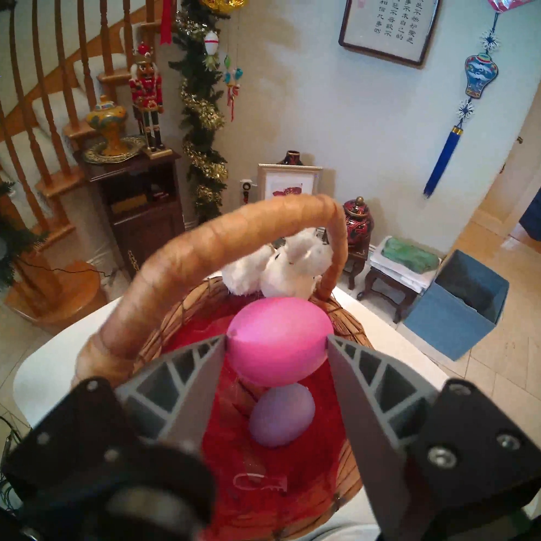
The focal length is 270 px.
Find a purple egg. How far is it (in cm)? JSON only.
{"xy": [280, 420], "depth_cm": 17.9}
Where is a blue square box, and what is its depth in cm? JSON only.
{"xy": [457, 306], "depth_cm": 108.0}
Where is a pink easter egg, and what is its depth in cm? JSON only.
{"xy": [279, 339], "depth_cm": 10.8}
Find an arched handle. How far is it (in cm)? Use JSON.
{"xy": [195, 245], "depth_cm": 6.9}
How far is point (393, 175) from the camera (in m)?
1.27
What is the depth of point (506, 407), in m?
1.06
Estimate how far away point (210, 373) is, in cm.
9.4
